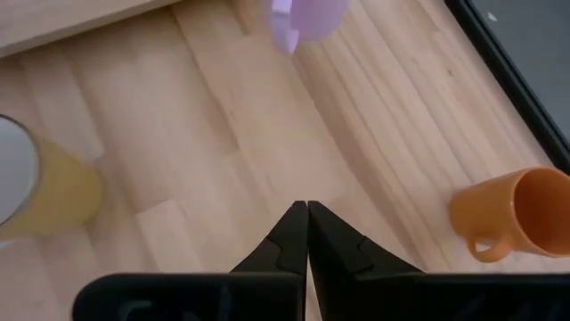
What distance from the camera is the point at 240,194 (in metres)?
0.335

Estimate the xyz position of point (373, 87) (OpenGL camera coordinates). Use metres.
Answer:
(0.125, 0.103, -0.395)

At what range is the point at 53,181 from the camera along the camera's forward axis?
0.217m

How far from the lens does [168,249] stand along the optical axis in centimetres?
31.1

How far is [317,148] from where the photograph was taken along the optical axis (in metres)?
0.362

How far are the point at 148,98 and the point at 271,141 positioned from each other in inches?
6.13

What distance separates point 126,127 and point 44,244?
0.145m

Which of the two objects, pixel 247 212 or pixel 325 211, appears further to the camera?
pixel 247 212

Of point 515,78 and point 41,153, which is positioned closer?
point 41,153

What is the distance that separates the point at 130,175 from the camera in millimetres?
323

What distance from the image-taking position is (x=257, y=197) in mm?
337

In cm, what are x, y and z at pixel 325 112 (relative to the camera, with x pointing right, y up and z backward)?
(5.6, 6.5, -37.5)

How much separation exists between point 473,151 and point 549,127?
12.3 cm

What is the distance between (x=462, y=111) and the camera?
0.408m

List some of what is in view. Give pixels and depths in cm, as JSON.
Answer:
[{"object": "orange mug", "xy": [511, 214], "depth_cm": 27.4}]

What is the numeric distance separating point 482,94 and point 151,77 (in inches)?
17.97

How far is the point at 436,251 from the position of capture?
354 mm

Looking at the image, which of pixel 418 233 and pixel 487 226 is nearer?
pixel 487 226
